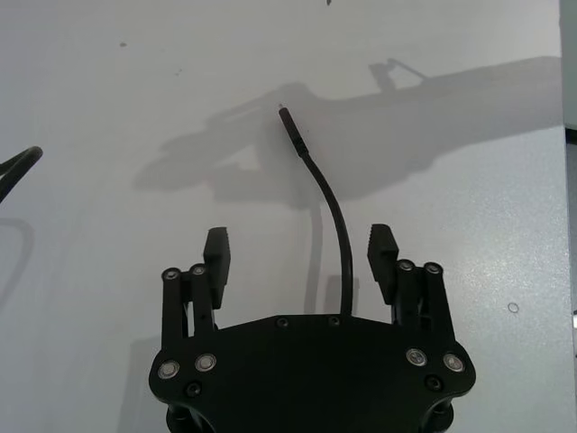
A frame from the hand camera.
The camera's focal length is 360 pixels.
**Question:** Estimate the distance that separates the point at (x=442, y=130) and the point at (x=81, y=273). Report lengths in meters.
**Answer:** approx 0.297 meters

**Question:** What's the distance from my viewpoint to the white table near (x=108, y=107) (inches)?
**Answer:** Roughly 12.3 inches.

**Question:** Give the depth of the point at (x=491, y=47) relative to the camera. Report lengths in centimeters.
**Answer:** 34.2 centimeters from the camera.

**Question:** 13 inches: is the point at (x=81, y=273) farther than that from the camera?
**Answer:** No

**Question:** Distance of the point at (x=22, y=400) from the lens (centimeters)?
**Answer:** Roughly 20.0 centimeters from the viewpoint.

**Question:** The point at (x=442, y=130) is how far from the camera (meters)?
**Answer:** It's 0.293 meters away.

